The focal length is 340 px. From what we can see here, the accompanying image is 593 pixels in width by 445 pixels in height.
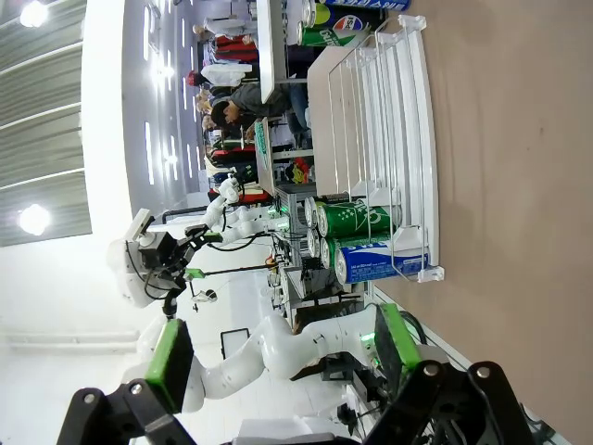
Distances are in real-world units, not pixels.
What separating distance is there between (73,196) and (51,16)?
3.213m

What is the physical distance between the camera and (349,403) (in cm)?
124.9

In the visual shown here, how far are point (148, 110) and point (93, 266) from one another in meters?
2.773

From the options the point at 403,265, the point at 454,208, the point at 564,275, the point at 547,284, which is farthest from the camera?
the point at 403,265

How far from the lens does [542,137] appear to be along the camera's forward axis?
24.6 centimetres

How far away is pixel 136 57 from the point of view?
446.1cm

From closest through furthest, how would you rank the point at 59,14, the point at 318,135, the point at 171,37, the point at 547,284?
the point at 547,284 < the point at 318,135 < the point at 59,14 < the point at 171,37

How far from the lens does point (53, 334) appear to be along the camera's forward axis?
4.248 m

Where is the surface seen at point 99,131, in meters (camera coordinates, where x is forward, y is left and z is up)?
(4.036, 2.833, 1.447)

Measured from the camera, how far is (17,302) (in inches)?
160.14

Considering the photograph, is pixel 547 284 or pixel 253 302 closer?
pixel 547 284

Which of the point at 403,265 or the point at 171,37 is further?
the point at 171,37

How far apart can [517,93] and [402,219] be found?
30.4 cm

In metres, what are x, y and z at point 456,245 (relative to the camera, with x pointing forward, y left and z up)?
(0.415, -0.211, -0.016)

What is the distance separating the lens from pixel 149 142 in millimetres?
5202

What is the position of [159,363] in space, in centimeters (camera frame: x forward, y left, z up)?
(10.7, 5.0, -4.7)

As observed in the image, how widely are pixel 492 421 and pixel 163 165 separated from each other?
6.490 metres

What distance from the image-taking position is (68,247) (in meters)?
4.176

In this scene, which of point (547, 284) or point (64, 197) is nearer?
point (547, 284)

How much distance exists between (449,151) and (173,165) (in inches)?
267.10

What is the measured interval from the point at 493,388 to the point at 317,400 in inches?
150.88

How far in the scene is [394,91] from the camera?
1.653 feet

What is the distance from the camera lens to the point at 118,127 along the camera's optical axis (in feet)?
13.418
